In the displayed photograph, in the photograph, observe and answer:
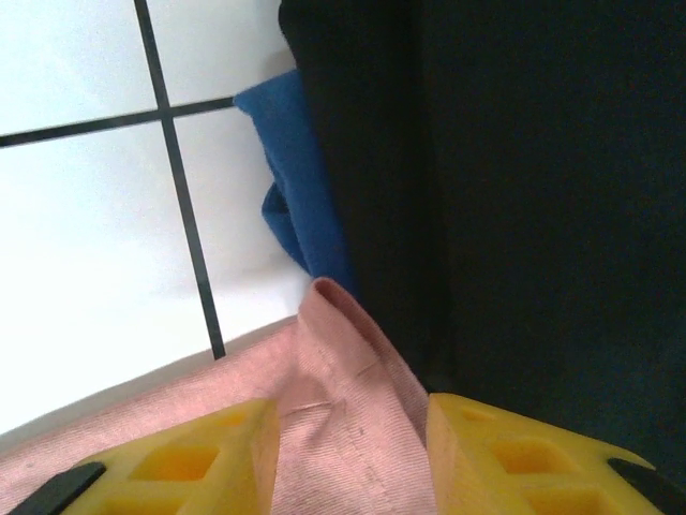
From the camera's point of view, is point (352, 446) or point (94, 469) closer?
point (94, 469)

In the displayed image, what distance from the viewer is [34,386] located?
13.1 cm

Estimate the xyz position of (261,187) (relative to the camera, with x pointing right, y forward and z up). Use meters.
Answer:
(-0.028, 0.143, 0.025)

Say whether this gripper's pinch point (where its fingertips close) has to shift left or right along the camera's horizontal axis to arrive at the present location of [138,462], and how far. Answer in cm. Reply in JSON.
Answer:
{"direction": "left", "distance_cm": 3.4}

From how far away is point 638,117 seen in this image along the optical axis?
10.9 centimetres

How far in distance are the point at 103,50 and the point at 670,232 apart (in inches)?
7.03

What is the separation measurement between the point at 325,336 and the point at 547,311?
61 millimetres

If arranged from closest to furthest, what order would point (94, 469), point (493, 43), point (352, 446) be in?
point (94, 469) → point (493, 43) → point (352, 446)

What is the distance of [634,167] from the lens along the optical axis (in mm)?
109

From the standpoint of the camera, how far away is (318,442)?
134 mm

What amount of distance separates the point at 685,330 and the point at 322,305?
10.1 cm

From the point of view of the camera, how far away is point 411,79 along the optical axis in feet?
0.375

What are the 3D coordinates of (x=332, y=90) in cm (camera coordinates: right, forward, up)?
(-0.3, 11.7, 4.7)

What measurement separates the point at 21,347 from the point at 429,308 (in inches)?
4.94

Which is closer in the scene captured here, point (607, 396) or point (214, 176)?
point (607, 396)

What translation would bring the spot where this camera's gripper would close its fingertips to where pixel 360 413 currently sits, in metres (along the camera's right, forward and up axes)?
(0.003, 0.035, -0.012)

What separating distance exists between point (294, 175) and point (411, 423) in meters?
0.078

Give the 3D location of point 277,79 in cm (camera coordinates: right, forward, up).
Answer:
(-2.0, 12.7, 5.5)

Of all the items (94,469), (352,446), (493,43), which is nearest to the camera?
(94,469)

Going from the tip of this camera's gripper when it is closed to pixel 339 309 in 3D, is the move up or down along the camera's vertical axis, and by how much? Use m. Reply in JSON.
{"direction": "up", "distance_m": 0.021}

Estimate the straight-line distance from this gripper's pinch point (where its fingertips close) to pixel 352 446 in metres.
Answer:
0.046

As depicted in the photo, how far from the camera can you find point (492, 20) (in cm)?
10.8

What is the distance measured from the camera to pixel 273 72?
0.145m

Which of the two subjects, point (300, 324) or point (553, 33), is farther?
point (300, 324)

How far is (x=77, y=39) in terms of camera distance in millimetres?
137

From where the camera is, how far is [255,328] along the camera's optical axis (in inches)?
5.55
